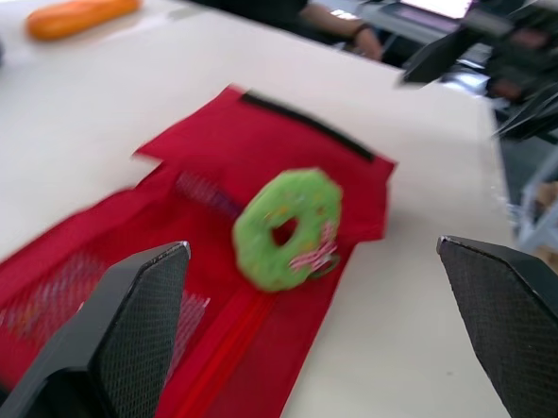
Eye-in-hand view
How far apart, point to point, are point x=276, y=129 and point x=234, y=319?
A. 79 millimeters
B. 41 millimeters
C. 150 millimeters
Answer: C.
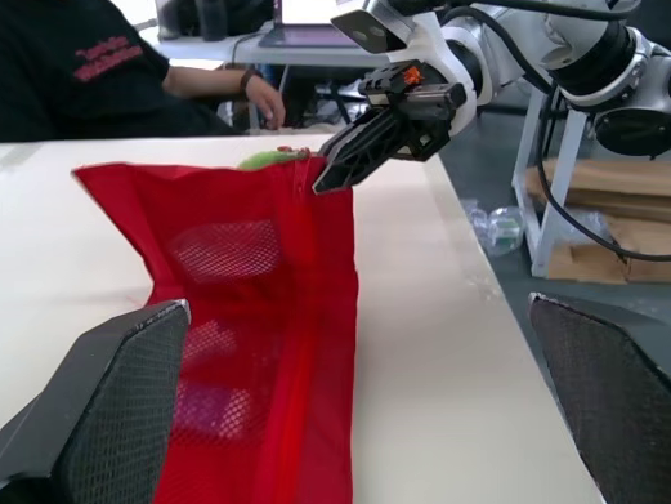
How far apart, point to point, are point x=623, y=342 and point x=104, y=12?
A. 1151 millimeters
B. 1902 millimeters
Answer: A.
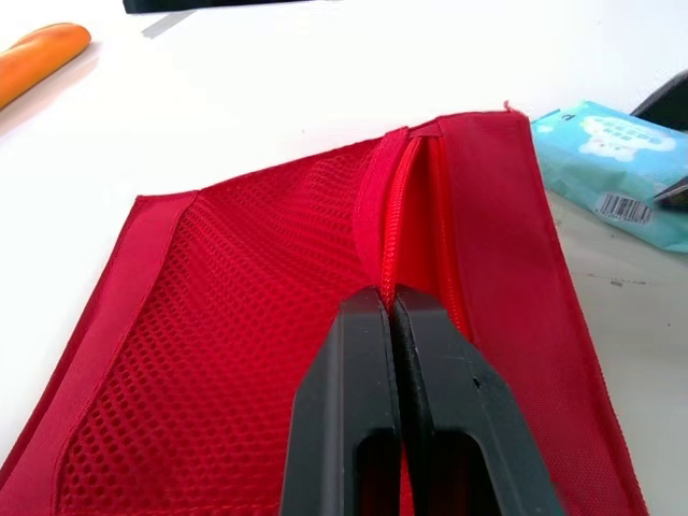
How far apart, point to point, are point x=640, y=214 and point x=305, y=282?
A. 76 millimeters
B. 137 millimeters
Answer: B.
